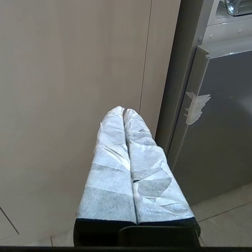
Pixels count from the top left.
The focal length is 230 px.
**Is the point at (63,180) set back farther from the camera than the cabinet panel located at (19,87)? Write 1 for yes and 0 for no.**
1

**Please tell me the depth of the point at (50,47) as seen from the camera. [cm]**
Estimated at 46.5 centimeters.

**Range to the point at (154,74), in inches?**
It's 24.2 inches away.

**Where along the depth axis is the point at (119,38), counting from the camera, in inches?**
I'd estimate 20.0 inches.

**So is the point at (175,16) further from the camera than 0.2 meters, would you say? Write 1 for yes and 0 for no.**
1

